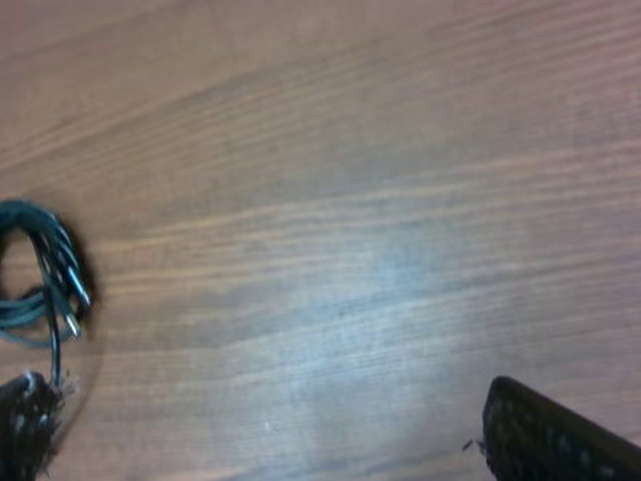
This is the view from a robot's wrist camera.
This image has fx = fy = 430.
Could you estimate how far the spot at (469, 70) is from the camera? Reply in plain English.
31.3 cm, roughly.
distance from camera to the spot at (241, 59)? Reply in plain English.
Somewhere near 34.6 cm.
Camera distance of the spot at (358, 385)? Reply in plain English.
The spot at (358, 385) sits about 26.1 cm away.
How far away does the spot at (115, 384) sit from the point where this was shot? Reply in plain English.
It's about 28.0 cm away.
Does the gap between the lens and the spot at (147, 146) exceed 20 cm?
yes
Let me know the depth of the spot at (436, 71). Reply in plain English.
Roughly 31.6 cm from the viewpoint.
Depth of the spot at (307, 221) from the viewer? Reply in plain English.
Somewhere near 29.6 cm.
